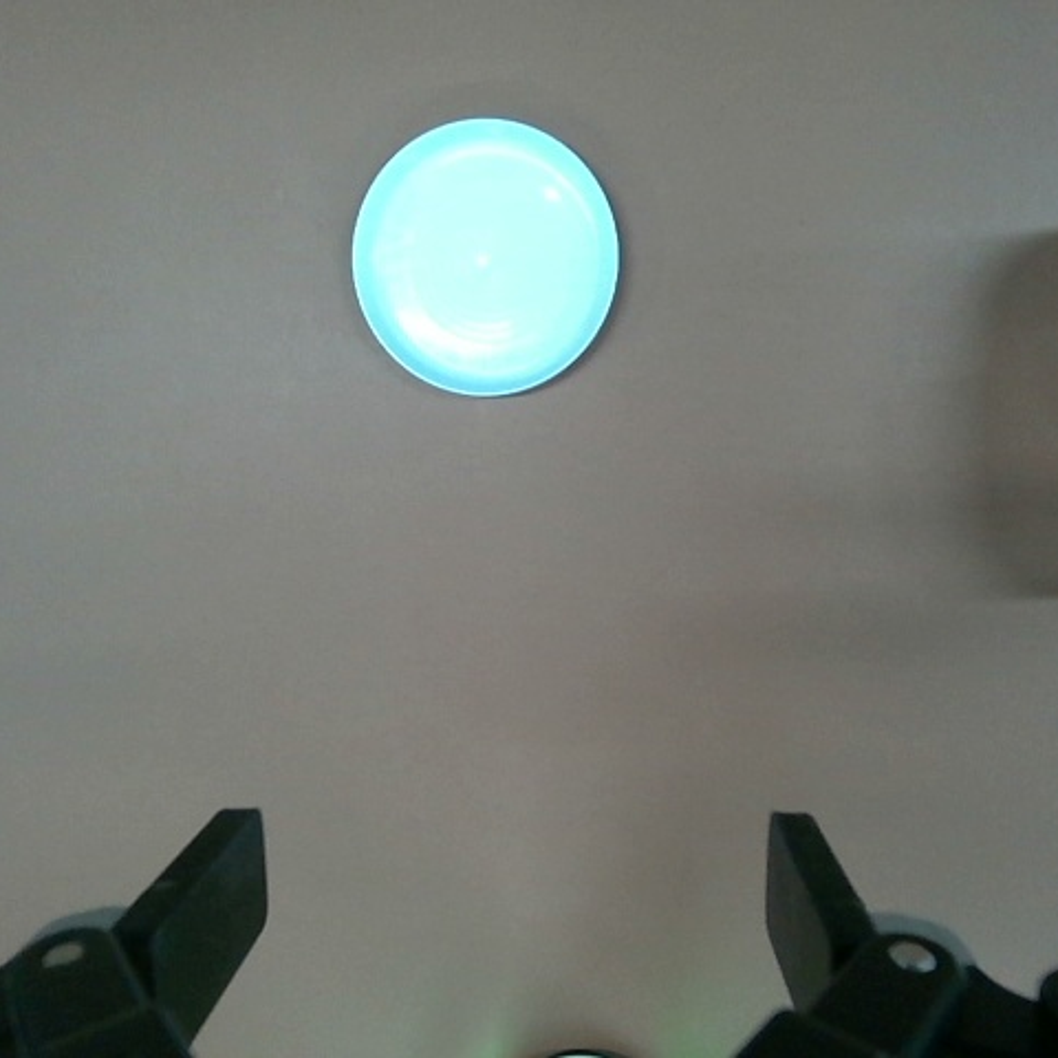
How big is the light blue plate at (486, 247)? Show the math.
Real span ≈ 18.7 cm
Edge pixels: (486, 120), (486, 395)
Apparent span = 395 - 120 = 275 px
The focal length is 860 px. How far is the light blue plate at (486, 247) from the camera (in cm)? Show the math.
Distance from the camera = focal length * real span / apparent span = 860 * 18.7 / 275 = 58.5 cm
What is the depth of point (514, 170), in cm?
58.7
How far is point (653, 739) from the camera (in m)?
0.652
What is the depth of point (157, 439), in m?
0.638
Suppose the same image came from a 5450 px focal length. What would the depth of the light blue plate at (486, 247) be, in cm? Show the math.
Distance from the camera = focal length * real span / apparent span = 5450 * 18.7 / 275 = 370.6 cm
